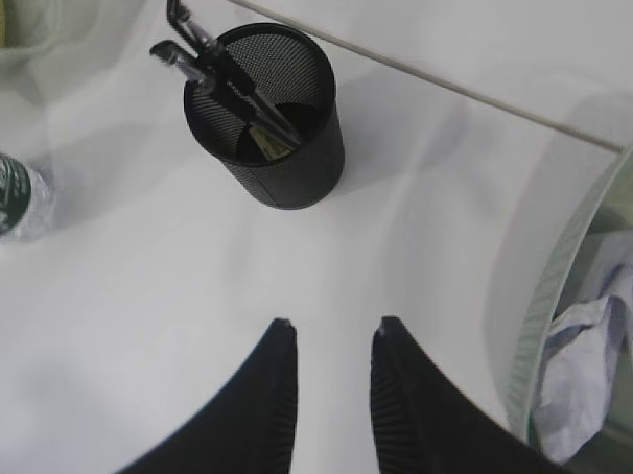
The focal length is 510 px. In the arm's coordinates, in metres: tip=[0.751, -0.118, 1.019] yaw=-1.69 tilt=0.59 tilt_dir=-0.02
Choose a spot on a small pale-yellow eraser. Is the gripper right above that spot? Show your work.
Small pale-yellow eraser: pixel (274, 147)
Spot straight below the gripper: (348, 315)
Offset right in the image ≈ -0.050 m
Offset up in the image ≈ 0.117 m
Image right, in the arm's axes = (cos(yaw), sin(yaw)) = (cos(-1.69), sin(-1.69)) = (-0.119, -0.993)
Image up, in the arm's axes = (-sin(yaw), cos(yaw)) = (0.993, -0.119)
Move = offset right × image right + offset up × image up = -0.050 × (-0.119, -0.993) + 0.117 × (0.993, -0.119) = (0.122, 0.036) m
Goal = tip + move = (0.751, -0.118) + (0.122, 0.036) = (0.873, -0.082) m
Distance to move = √(0.122² + 0.036²) = 0.127 m
Lined up (within 0.02 m)? 0.127 ≥ 0.02, so no
